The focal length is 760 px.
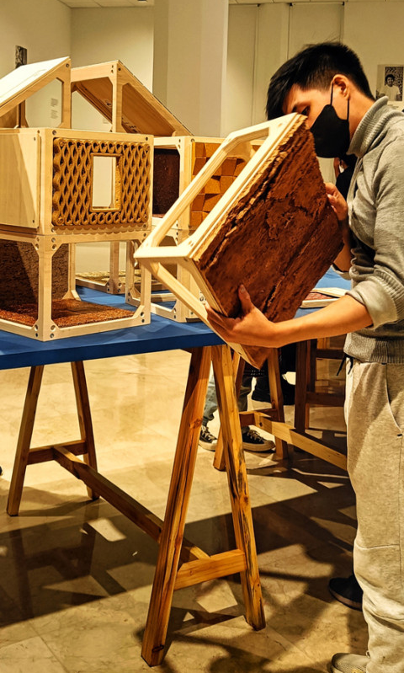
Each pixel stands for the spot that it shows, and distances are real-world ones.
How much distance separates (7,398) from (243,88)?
9063 mm

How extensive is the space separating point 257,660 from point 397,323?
1181 millimetres

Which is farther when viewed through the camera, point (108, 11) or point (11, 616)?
point (108, 11)

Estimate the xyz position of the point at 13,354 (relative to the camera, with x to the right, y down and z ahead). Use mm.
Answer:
(-480, 44, 1924)

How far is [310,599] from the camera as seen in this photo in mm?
2656

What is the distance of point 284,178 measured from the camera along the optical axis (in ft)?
4.77

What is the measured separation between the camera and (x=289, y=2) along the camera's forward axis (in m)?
11.7

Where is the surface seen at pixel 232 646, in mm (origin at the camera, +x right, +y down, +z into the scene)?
(89, 919, 2377)

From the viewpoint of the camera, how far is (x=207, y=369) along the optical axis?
2.26m

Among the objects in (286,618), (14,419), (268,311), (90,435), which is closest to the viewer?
(268,311)

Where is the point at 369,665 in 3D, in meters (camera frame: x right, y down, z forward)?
(0.38, 0.74, 1.82)

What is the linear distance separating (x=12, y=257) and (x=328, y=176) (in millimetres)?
10233

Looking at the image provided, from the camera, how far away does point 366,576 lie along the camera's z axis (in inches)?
70.5

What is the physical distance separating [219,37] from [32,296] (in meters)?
3.74

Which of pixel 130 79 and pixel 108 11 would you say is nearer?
pixel 130 79

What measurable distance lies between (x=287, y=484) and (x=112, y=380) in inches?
74.7

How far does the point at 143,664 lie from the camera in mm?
2272

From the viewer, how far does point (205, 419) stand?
4028 millimetres

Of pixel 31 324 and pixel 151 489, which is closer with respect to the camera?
pixel 31 324

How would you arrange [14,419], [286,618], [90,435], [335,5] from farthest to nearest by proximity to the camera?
1. [335,5]
2. [14,419]
3. [90,435]
4. [286,618]

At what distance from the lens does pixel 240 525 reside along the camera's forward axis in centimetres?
242

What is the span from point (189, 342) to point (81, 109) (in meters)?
11.5

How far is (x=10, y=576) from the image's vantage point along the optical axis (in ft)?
8.82
